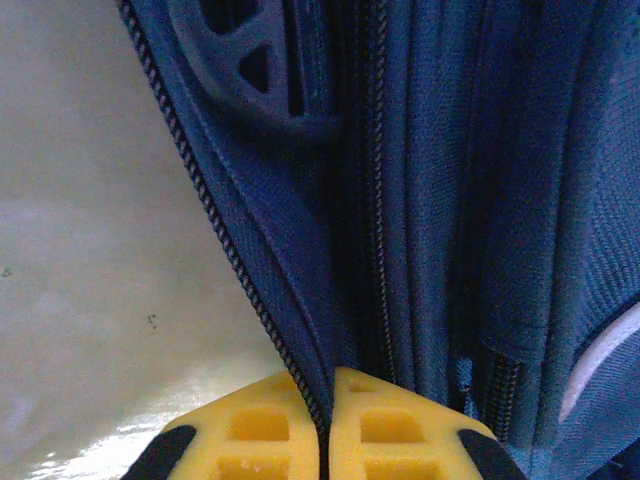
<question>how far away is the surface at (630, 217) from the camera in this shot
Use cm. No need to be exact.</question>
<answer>10 centimeters</answer>
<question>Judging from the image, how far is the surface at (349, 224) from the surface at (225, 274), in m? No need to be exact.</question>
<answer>0.03 meters</answer>
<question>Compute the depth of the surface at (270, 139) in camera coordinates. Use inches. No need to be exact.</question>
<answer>3 inches</answer>
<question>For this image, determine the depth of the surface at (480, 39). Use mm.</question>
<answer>77 millimeters</answer>
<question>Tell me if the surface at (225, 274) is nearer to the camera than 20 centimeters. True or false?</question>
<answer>true</answer>
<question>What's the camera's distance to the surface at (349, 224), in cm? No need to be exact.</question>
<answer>9 centimeters</answer>
